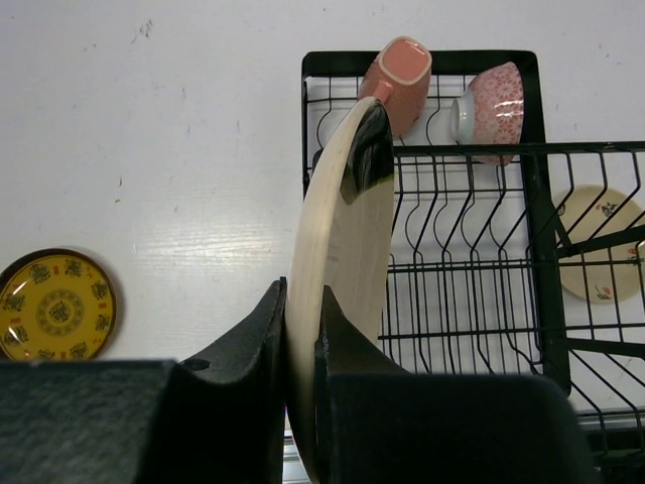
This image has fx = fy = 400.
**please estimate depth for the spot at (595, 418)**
46.2 centimeters

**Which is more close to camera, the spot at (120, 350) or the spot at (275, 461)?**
the spot at (275, 461)

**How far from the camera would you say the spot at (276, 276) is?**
49.2 centimeters

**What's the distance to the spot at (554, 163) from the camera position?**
53.1 centimeters

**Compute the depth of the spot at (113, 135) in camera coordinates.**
51.0 centimeters

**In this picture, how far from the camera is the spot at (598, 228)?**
51.7 centimeters

